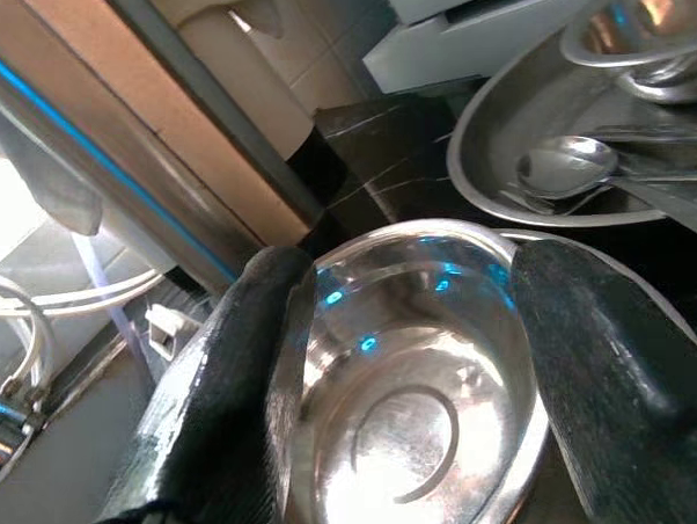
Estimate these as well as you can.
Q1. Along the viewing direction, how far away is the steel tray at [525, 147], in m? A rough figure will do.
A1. 0.24 m

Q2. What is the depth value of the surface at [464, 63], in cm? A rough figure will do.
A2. 39 cm

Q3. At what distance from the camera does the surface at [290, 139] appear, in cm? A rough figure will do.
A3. 40 cm

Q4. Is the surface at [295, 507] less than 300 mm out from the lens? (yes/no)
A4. yes

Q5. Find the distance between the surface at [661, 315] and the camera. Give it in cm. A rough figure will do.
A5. 7 cm

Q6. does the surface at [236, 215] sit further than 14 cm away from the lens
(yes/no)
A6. yes

